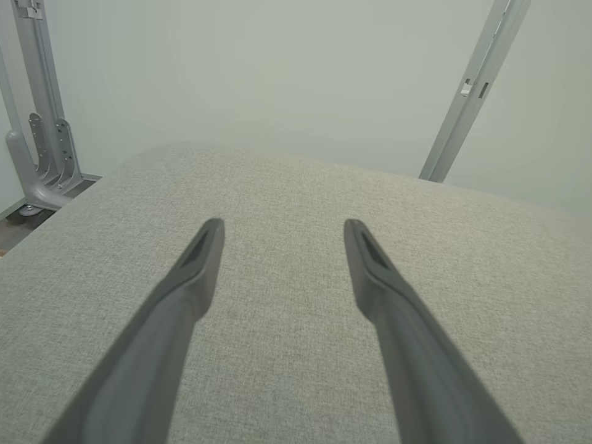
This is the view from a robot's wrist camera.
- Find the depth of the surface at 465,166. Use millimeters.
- 793 millimetres
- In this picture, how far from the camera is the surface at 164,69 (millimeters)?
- 668 millimetres
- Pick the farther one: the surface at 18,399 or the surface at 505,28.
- the surface at 505,28
